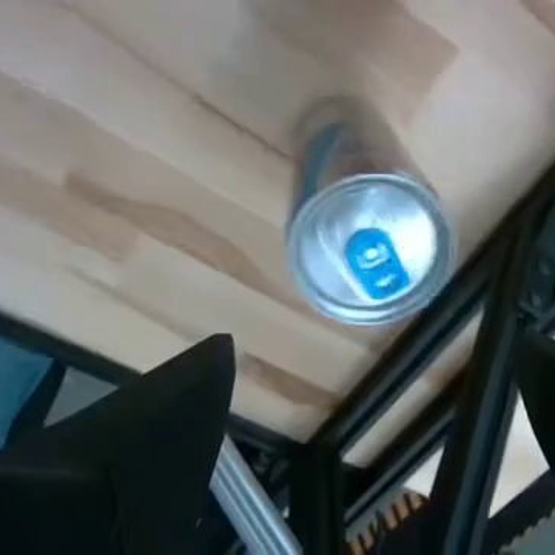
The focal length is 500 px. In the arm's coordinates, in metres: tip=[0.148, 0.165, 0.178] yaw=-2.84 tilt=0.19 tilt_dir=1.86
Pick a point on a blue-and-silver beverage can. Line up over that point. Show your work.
Blue-and-silver beverage can: pixel (370, 245)
Where the gripper would land: (372, 247)
Gap right in the picture ≈ 0.000 m
Gap up in the picture ≈ 0.000 m
Picture right, in the arm's axes = (cos(yaw), sin(yaw)) = (cos(-2.84), sin(-2.84)) = (-0.955, -0.297)
Picture up, in the arm's axes = (-sin(yaw), cos(yaw)) = (0.297, -0.955)
Move = gap right · picture right + gap up · picture up = 0.000 · (-0.955, -0.297) + 0.000 · (0.297, -0.955) = (0.000, 0.000) m
New position = tip + move = (0.148, 0.165) + (0.000, 0.000) = (0.148, 0.165) m
Length of the move = √(0.000² + 0.000²) = 0.000 m
Lined up before the move (within 0.02 m)? 0.000 < 0.02, so yes
